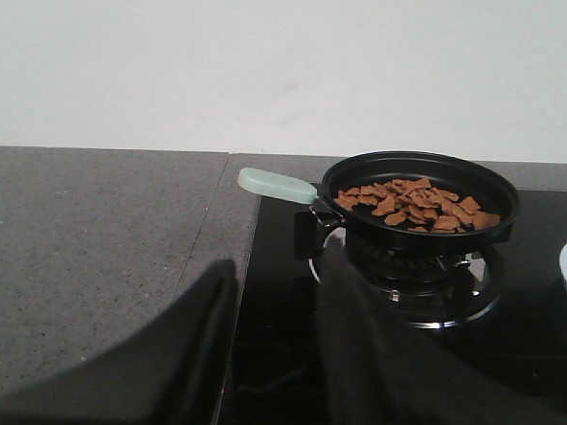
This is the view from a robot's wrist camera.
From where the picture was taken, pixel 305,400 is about 32 cm away.
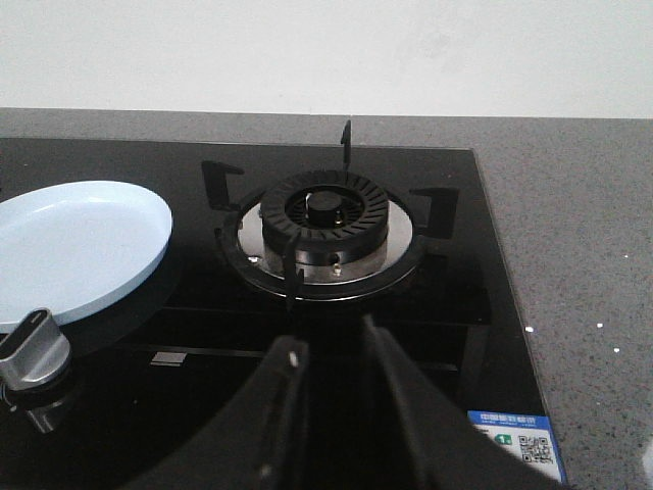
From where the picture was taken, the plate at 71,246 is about 43 cm away.
